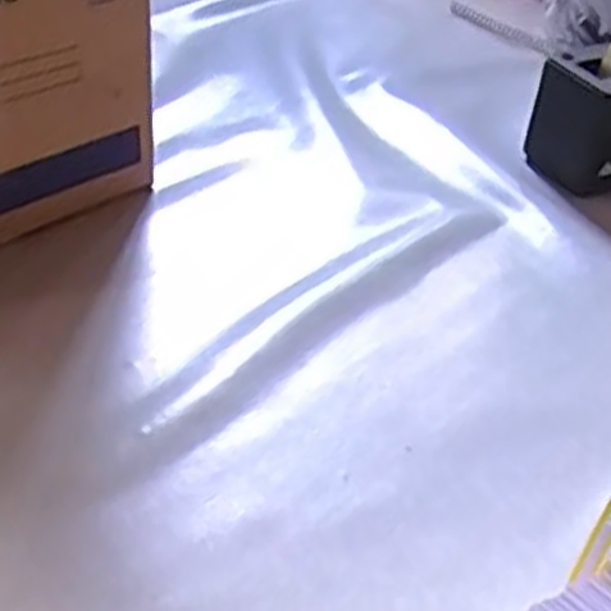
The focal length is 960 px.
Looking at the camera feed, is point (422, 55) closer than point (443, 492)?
No

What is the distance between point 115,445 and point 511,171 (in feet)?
1.33

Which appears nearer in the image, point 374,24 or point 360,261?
point 360,261

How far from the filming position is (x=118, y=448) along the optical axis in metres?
0.52

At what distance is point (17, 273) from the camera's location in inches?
24.47

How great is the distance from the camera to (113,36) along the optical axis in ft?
2.00

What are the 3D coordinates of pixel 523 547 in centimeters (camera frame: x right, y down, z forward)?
(11.1, 12.3, 48.2)

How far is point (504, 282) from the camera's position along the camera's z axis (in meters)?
0.64

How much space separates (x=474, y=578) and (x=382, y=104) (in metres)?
0.48

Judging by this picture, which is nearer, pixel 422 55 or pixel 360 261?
pixel 360 261

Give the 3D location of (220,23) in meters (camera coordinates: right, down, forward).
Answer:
(-0.079, -0.265, 0.909)

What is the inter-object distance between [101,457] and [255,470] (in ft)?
0.27

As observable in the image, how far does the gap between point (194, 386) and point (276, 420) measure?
7.0cm

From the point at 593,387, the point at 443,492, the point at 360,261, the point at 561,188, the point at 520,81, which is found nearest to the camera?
the point at 443,492

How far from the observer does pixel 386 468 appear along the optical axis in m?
0.52

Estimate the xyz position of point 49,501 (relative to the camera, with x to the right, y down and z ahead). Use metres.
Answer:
(-0.130, 0.100, 0.488)

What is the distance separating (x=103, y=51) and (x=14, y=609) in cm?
34.5

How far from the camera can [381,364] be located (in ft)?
1.88

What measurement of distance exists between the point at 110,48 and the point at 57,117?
0.182 ft

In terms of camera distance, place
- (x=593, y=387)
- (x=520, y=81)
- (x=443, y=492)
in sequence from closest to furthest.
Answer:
(x=443, y=492) < (x=593, y=387) < (x=520, y=81)

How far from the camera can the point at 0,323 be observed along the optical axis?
59.1 cm

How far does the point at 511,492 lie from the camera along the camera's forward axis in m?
0.51

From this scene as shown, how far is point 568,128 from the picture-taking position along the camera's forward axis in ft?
2.38
